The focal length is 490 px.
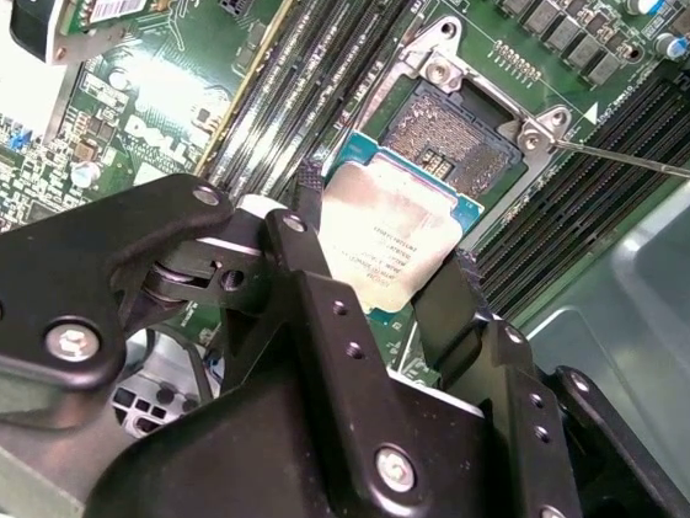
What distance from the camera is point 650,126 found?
190 mm

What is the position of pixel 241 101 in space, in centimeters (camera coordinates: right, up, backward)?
(-4.0, 6.1, -18.8)

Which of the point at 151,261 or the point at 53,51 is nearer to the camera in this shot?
the point at 151,261

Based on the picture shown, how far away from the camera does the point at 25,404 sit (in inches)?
2.21

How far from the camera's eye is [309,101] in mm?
187

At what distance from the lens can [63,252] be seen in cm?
7.2

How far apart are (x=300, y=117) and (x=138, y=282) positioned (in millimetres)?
119

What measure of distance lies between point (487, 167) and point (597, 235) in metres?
0.061

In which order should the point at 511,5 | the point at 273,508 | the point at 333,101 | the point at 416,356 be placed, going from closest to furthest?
the point at 273,508 → the point at 511,5 → the point at 333,101 → the point at 416,356

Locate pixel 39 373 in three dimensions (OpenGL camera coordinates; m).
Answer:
(-0.035, -0.013, -0.055)

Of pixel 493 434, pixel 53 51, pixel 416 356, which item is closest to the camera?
pixel 493 434

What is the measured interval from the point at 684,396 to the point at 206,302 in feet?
0.522

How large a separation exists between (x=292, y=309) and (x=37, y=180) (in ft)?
0.589

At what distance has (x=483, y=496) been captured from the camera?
0.074 m

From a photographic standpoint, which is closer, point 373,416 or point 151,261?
point 373,416

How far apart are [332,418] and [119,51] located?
0.173m

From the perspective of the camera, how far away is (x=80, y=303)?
65 millimetres

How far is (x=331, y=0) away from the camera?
170mm

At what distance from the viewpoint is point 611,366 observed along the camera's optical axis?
0.193 meters

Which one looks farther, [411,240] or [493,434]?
[411,240]

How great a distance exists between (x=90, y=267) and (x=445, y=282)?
10.1 centimetres

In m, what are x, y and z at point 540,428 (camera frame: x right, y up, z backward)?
(0.034, -0.030, -0.085)

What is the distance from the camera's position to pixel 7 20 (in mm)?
168
